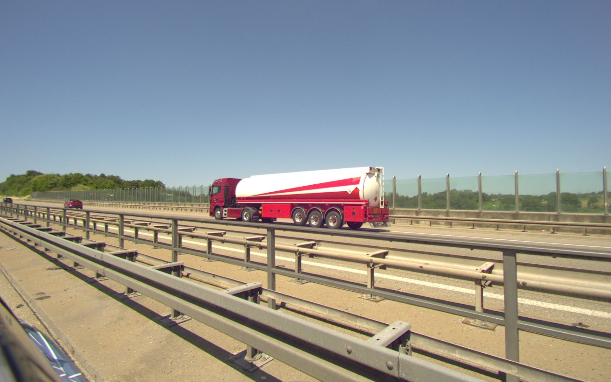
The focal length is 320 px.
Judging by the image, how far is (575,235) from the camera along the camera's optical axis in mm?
16732

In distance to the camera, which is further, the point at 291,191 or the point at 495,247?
the point at 291,191

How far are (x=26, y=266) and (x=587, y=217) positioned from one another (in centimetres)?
2357

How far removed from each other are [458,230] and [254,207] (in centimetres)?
1393

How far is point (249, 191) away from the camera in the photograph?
78.8 feet

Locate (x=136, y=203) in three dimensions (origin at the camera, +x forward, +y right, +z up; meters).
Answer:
(57.87, -29.96, -2.34)

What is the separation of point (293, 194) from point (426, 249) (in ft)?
34.5

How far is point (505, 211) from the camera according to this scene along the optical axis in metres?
19.7

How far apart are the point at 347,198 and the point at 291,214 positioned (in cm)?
412

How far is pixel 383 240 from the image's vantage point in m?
13.3

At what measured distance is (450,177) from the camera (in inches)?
872

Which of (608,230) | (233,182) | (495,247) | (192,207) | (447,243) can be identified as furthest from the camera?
(192,207)

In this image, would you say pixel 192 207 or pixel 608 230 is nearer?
pixel 608 230

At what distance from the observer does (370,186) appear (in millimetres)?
16443

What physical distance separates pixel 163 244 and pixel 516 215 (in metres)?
19.7

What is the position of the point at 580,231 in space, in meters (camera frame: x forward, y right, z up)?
(17.28, 15.21, -2.21)

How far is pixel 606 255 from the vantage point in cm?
987

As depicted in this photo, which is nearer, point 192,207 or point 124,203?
point 192,207

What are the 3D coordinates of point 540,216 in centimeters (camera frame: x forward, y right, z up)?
(1849, 1396, -151)

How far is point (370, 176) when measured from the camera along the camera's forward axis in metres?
16.7

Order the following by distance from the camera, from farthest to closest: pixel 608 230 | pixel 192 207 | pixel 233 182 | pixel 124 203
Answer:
pixel 124 203 > pixel 192 207 > pixel 233 182 > pixel 608 230

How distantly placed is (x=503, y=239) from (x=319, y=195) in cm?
937

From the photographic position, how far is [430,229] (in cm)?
2083
